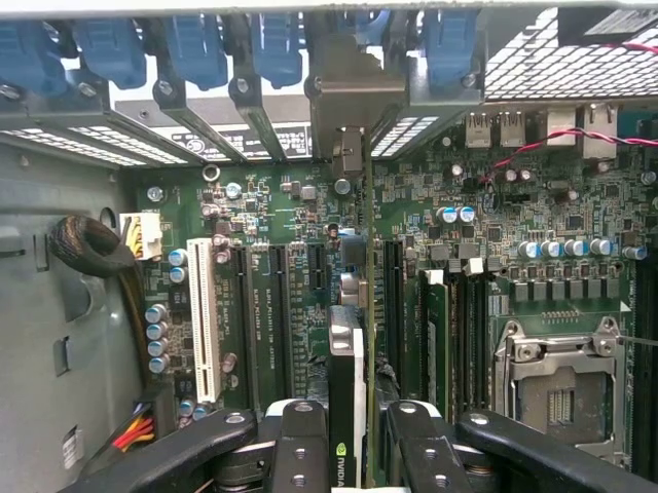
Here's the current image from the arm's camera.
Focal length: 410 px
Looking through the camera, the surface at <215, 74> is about 99 mm away.
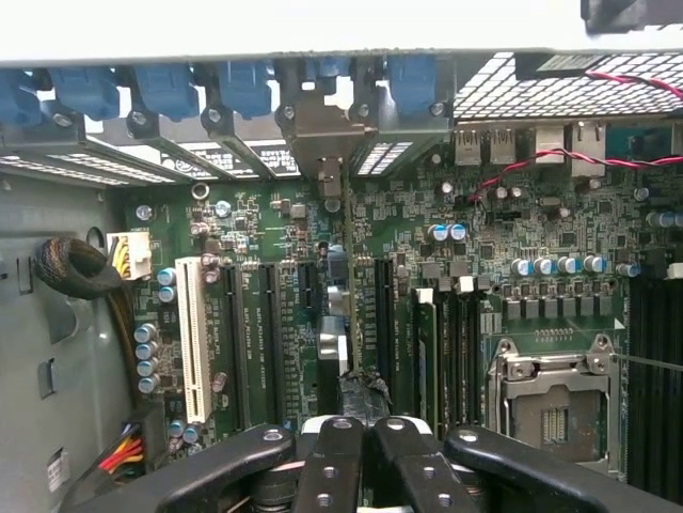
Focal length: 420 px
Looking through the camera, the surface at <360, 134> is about 115 mm away.
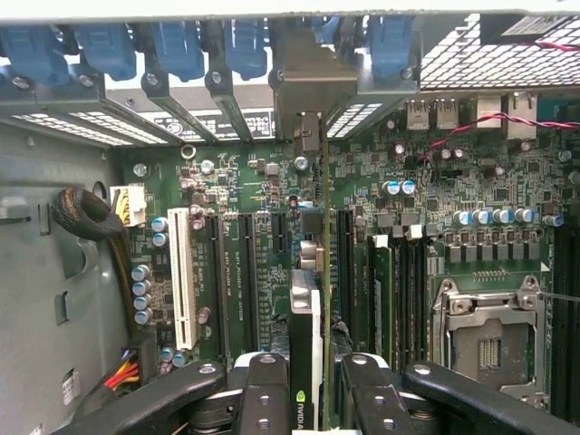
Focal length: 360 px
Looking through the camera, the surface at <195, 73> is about 107 mm away.
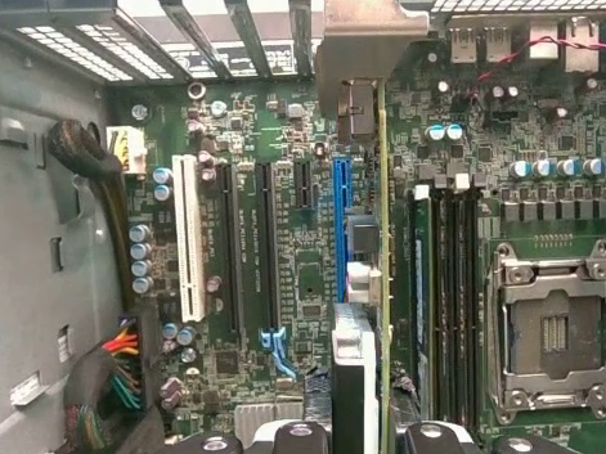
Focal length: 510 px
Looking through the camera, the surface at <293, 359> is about 279 mm away.
